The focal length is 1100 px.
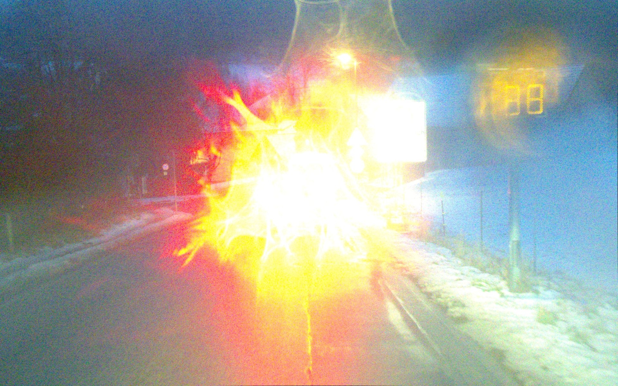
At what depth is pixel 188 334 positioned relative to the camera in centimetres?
1083

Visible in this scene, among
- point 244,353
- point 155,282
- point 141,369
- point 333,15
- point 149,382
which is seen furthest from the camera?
point 333,15

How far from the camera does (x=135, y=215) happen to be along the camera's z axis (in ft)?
148

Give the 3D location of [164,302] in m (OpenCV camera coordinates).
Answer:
(-1.79, 1.41, 13.86)

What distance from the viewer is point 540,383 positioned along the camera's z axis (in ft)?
26.4

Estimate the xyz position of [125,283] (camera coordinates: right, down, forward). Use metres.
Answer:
(-2.75, 1.42, 16.70)

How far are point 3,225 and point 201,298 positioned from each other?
48.1 ft

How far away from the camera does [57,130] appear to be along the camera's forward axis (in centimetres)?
2882

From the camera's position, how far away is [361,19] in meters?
28.4

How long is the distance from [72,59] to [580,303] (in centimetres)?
4026

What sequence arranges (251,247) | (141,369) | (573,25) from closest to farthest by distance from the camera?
(141,369), (573,25), (251,247)

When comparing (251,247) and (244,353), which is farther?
(251,247)

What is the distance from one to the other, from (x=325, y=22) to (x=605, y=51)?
55.2 ft

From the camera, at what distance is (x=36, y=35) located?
152 feet

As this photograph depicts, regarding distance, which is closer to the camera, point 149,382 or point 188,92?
point 149,382

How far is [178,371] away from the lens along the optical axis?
8785 millimetres

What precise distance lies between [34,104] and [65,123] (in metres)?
0.97

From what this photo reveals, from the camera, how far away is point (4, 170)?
2640cm

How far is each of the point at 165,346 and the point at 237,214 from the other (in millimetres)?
15849

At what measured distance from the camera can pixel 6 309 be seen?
1454cm

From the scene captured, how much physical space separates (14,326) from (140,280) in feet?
13.9

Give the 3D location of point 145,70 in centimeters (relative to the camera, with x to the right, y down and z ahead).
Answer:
(-710, -520, 4871)

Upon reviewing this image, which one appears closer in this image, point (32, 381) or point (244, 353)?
point (32, 381)
